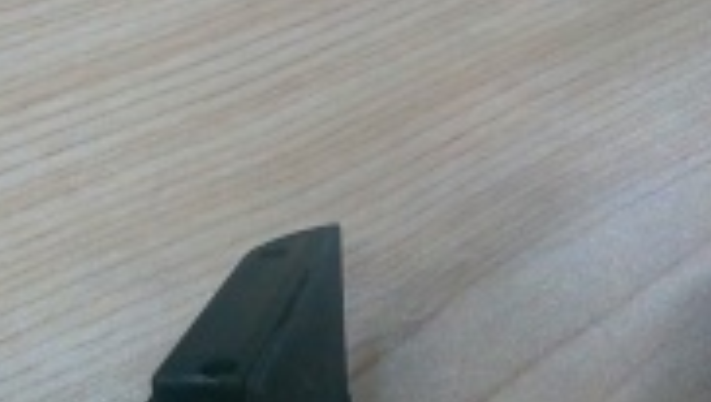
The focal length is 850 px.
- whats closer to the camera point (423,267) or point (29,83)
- point (423,267)
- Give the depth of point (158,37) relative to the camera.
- about 0.148 meters
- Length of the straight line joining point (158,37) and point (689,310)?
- about 0.095 meters
